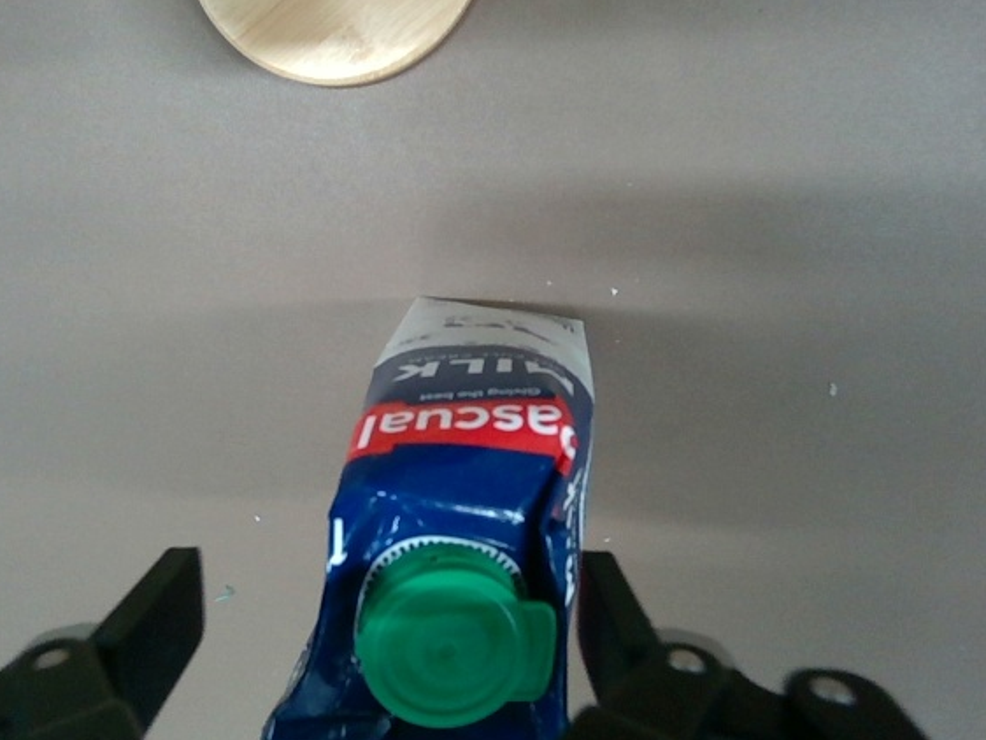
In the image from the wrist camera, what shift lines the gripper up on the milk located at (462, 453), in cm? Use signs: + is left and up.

-1.6, 4.2

